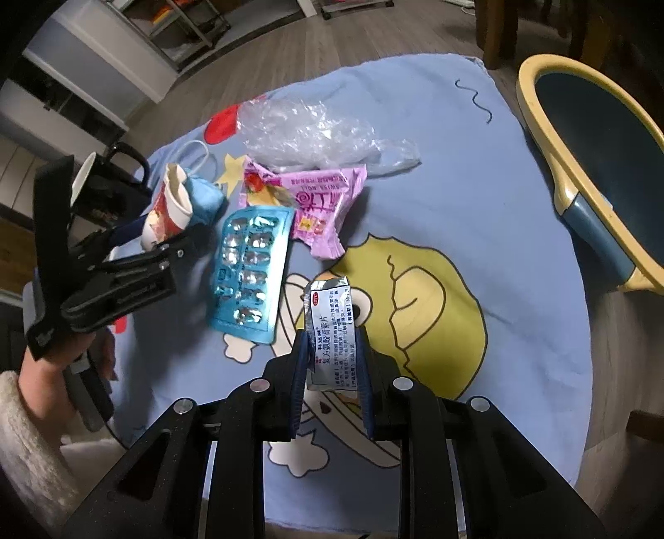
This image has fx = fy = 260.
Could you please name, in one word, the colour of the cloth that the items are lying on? Blue
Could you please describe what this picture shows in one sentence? A black gripper reaches over a blue cartoon-patterned cloth holding several packages and bits of wrapping, while a hand holds another black gripper device at the left.
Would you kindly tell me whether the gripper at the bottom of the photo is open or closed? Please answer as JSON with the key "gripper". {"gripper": "open"}
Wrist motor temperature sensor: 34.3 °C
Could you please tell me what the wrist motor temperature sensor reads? It reads 34.3 °C.
Determine whether the point at column 390, row 353 is positioned at a distance of less than 3 in from the camera. No.
From the camera's point of view, is the blue blister pack at column 248, row 265 or the silver foil sachet at column 329, row 327 farther away? The blue blister pack.
